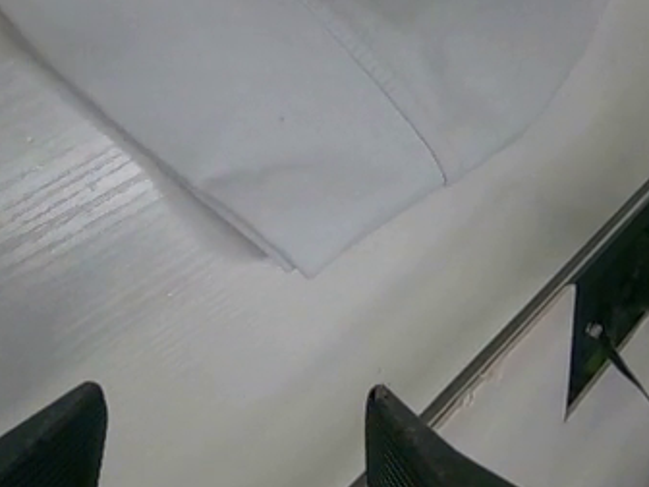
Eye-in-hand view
d(the clothing at (225, 57), the surface at (395, 402)) ... 157 millimetres.
the surface at (174, 306) to the surface at (321, 329) straight line ... 86 millimetres.
extra depth of the clothing at (225, 57) over the surface at (395, 402) ... 121 millimetres.
spatial distance the surface at (582, 424) to the surface at (74, 315) ... 491 millimetres.
the surface at (236, 364) / the surface at (72, 130) distance ... 117 millimetres.
closer: the surface at (236, 364) or the surface at (74, 315) ... The surface at (74, 315).
